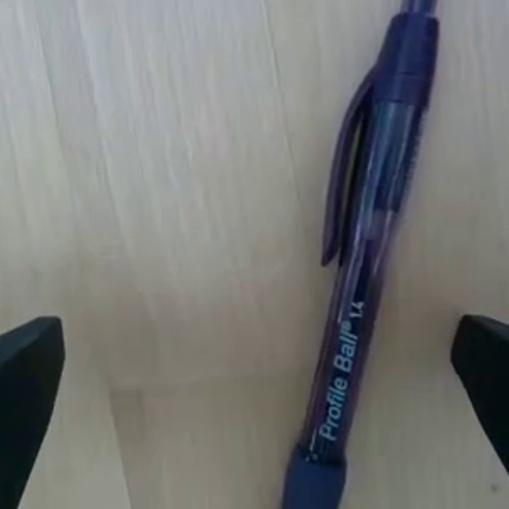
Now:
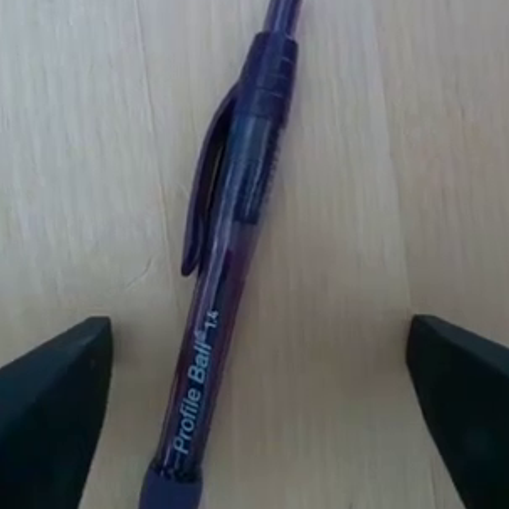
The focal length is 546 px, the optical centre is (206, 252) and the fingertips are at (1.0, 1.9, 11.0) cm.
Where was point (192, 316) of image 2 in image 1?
[335, 307]
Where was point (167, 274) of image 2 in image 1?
[304, 265]
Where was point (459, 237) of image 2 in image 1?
out of view
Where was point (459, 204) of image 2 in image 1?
out of view
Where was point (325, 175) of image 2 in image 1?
[467, 158]
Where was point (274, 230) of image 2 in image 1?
[416, 218]
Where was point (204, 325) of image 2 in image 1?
[348, 315]
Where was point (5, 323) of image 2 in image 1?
[144, 315]
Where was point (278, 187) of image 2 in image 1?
[419, 173]
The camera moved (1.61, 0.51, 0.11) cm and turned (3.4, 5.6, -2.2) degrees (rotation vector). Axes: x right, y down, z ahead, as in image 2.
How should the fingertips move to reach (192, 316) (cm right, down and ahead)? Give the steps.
Match in image 1: (335, 307)
Lens distortion: small
With the camera's turn undone = (335, 307) rotated by (-3.4, -5.6, 2.2) degrees = (278, 343)
Parallax in x = 278 − 192 = 86 px
Pixels from centre = 278 − 206 = 72 px
Depth = (focal length × move right − pixels from centre × move ahead) / parallax = (546 × 1.61 − 72 × 0.11) / 86 = (879.06 − 7.92) / 86 = 871.14 / 86 = 10.1 cm
Right of the camera = (x − centre x) × depth / focal length = (192 − 206) × 10.1 / 546 = -0.3 cm
Down from the camera = (y − centre y) × depth / focal length = (316 − 252) × 10.1 / 546 = 1.2 cm
From the fingertips = (right, down, depth) − fingertips = (-0.3, 1.2, 10.1) − (1.0, 1.9, 11.0) = (-1.3, -0.7, -0.9) cm
Between the fingers? yes
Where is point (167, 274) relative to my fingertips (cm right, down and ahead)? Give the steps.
Match in image 1: (304, 265)
Lens distortion: small
With the camera's turn undone = (304, 265) rotated by (-3.4, -5.6, 2.2) degrees = (249, 300)
Parallax in x = 249 − 167 = 82 px
Pixels from centre = 249 − 206 = 43 px
Depth = (focal length × move right − pixels from centre × move ahead) / parallax = (546 × 1.61 − 43 × 0.11) / 82 = (879.06 − 4.73) / 82 = 874.33 / 82 = 10.7 cm
Right of the camera = (x − centre x) × depth / focal length = (167 − 206) × 10.7 / 546 = -0.8 cm
Down from the camera = (y − centre y) × depth / focal length = (274 − 252) × 10.7 / 546 = 0.4 cm
From the fingertips = (right, down, depth) − fingertips = (-0.8, 0.4, 10.7) − (1.0, 1.9, 11.0) = (-1.8, -1.5, -0.3) cm
Between the fingers? maybe
